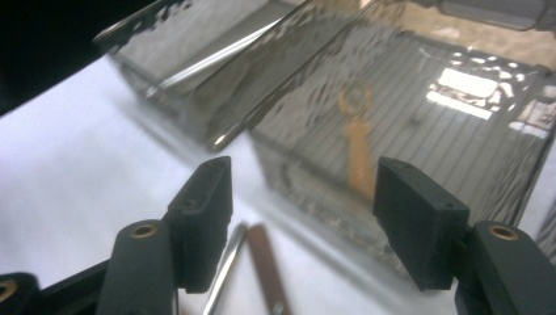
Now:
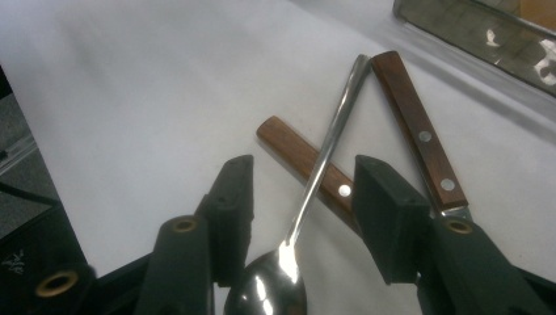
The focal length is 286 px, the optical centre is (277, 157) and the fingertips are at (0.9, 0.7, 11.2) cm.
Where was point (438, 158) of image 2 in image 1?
out of view
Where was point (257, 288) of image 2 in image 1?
out of view
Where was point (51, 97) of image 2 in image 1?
out of view
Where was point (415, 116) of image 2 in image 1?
[273, 290]
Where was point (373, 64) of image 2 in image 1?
[248, 235]
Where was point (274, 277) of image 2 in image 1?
out of view
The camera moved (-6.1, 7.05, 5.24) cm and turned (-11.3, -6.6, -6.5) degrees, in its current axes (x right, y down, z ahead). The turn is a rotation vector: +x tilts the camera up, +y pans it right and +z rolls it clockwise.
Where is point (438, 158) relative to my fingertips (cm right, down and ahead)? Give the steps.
In image 1: out of view, so can't triangulate
Estimated depth ≈ 13.7 cm
Right of the camera = (x − centre x) × depth / focal length = (438 − 277) × 13.7 / 286 = 7.7 cm
Down from the camera = (y − centre y) × depth / focal length = (158 − 157) × 13.7 / 286 = 0.0 cm
From the fingertips = (right, down, depth) − fingertips = (7.7, 0.0, 13.7) − (0.9, 0.7, 11.2) = (6.8, -0.7, 2.5) cm
Would closing now pinch that exact spot? no
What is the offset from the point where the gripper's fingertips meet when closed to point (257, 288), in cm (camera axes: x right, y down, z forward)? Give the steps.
In image 1: out of view, so can't triangulate
Estimated depth ≈ 10.9 cm
Right of the camera = (x − centre x) × depth / focal length = (257 − 277) × 10.9 / 286 = -0.8 cm
Down from the camera = (y − centre y) × depth / focal length = (288 − 157) × 10.9 / 286 = 5.0 cm
From the fingertips = (right, down, depth) − fingertips = (-0.8, 5.0, 10.9) − (0.9, 0.7, 11.2) = (-1.7, 4.3, -0.3) cm
Would closing now pinch that exact spot? no
